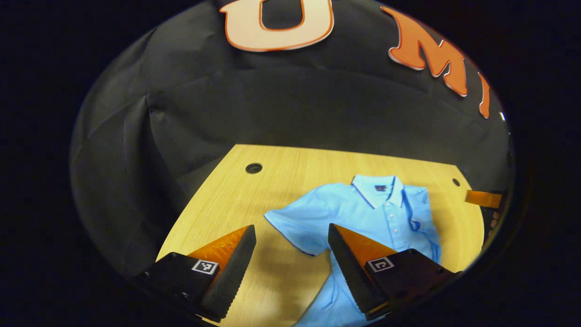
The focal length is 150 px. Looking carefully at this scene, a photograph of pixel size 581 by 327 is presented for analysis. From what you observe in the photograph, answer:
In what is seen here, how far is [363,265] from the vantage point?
6.6cm

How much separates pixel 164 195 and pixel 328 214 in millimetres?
650

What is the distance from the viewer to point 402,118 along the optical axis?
1.103 ft

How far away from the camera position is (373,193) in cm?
34.3

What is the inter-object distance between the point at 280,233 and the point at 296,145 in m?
0.339

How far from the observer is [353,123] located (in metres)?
0.400

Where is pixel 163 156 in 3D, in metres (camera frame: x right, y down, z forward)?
(-0.495, -0.036, 0.420)

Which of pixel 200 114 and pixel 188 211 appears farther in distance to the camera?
pixel 200 114

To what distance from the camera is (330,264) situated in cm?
21.2

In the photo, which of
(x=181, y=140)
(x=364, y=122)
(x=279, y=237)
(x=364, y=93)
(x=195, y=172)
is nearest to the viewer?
(x=279, y=237)

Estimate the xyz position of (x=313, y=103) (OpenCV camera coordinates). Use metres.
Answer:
(0.063, -0.185, 0.371)

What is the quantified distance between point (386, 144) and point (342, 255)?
476 millimetres

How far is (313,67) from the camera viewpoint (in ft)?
0.939

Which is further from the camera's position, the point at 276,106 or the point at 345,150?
the point at 345,150

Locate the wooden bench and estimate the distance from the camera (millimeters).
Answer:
(281, 182), 406 millimeters

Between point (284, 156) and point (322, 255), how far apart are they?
14.57 inches

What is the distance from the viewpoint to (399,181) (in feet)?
1.172

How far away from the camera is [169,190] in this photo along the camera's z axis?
1.533 ft
